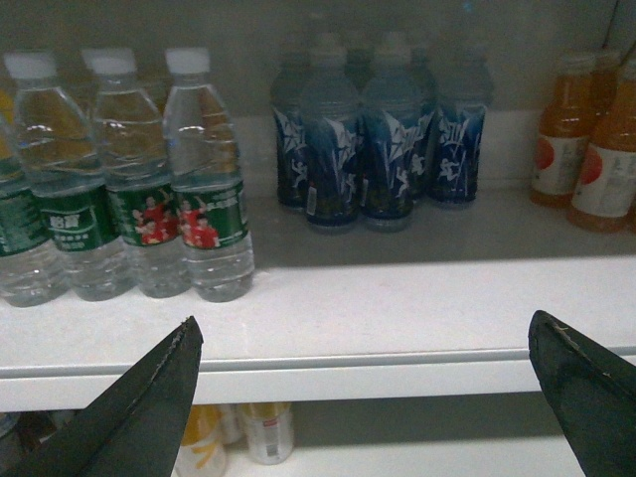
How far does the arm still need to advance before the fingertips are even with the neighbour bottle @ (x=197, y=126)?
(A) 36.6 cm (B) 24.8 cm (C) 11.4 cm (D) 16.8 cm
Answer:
(B) 24.8 cm
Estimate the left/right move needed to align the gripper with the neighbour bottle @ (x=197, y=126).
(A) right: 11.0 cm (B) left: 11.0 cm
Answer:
(B) left: 11.0 cm
